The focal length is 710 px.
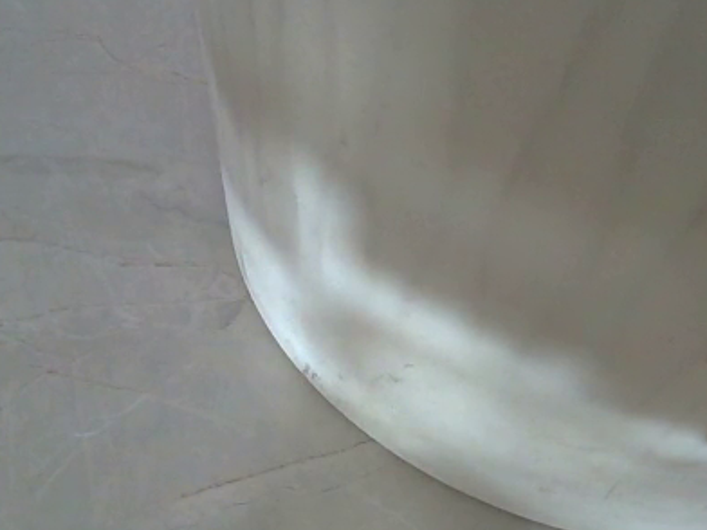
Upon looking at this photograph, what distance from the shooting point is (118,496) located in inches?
5.94

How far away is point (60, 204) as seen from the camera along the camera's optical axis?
209 mm

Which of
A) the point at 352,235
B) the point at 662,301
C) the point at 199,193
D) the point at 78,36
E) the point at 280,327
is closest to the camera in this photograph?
the point at 662,301

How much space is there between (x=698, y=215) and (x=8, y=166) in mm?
202

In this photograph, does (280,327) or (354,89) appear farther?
(280,327)

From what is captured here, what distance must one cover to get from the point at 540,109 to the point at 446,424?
0.250ft

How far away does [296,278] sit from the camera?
0.471 feet

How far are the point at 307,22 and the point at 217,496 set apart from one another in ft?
0.339

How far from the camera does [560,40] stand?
0.247 feet

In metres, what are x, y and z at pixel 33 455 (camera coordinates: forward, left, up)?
(0.156, 0.073, -0.043)

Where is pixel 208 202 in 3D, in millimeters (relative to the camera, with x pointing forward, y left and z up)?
(215, 44, 18)

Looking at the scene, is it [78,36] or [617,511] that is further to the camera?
[78,36]

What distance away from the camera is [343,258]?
0.124 m

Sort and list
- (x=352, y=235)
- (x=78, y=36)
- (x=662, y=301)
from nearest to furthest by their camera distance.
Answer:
(x=662, y=301) < (x=352, y=235) < (x=78, y=36)

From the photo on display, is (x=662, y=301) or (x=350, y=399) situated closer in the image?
(x=662, y=301)

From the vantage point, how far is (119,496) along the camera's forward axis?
151 mm

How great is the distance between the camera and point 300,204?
125mm

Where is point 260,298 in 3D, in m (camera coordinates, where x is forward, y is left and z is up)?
(0.177, 0.023, -0.009)

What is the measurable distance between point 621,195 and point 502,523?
0.318 feet

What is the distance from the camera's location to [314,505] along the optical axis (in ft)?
0.504

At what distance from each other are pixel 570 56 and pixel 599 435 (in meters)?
0.069

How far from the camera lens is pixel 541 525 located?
0.155 m

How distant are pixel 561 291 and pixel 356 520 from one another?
0.080m
